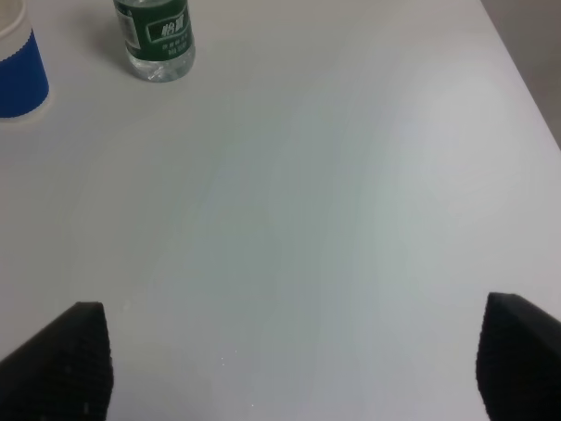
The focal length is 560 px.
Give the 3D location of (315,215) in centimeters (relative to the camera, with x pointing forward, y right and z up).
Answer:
(40.2, 2.5, -0.4)

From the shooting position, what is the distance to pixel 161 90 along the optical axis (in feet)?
1.553

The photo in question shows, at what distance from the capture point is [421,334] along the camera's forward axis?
13.78 inches

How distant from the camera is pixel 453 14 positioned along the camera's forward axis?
563 millimetres

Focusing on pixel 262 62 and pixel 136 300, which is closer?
pixel 136 300

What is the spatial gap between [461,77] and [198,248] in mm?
287

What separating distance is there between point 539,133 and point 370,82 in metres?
0.145

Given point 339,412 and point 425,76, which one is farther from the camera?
point 425,76

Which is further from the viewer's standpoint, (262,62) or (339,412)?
(262,62)

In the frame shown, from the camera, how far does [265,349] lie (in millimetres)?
339

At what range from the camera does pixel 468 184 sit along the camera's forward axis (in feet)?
1.405

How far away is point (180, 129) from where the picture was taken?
1.467ft

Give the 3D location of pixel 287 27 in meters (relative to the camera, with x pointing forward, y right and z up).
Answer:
(0.536, 0.007, 0.173)

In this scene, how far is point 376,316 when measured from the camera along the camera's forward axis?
1.169ft

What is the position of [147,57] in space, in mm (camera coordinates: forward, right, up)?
(449, -105, 121)

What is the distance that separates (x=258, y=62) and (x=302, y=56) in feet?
0.137

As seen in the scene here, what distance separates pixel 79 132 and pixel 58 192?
0.198 ft

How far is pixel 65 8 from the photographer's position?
533 mm

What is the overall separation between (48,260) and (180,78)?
19.6 centimetres

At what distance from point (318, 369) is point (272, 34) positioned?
1.064 feet

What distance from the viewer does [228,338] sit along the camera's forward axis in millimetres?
342
